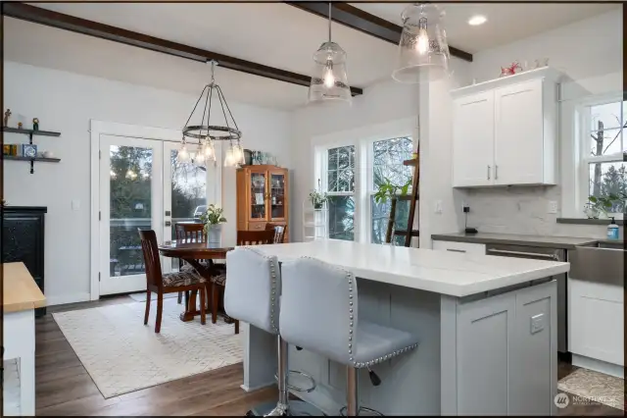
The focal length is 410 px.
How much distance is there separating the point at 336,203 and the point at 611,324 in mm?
3738

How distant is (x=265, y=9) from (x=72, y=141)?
2.95 meters

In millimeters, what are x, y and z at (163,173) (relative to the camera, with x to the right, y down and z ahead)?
(-1964, -467, 5305)

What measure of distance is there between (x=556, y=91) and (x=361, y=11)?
5.97 feet

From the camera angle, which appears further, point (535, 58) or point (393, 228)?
point (393, 228)

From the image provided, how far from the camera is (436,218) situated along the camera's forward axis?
386 cm

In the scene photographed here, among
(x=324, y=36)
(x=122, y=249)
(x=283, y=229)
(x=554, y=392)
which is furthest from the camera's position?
(x=122, y=249)

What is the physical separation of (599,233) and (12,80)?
5.77 metres

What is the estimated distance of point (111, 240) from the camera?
4.95 meters

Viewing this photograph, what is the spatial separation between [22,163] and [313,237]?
3.70 m

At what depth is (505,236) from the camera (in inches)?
135

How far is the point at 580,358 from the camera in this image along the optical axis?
9.11 ft

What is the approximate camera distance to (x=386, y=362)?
5.97 feet

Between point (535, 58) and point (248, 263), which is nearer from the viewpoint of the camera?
point (248, 263)

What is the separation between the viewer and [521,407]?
5.17 feet

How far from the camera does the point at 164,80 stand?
490 centimetres

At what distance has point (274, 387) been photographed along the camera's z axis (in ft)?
8.07

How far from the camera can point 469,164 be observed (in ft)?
12.5

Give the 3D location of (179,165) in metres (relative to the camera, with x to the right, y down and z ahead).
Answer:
(-1.80, -0.59, 5.45)

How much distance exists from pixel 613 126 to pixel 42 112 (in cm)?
553

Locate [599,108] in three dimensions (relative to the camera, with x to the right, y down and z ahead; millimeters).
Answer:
(2329, -819, 3312)

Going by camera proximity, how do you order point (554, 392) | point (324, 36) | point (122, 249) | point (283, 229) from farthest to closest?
point (122, 249) > point (283, 229) > point (324, 36) > point (554, 392)

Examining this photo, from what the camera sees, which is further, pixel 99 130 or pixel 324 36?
pixel 99 130
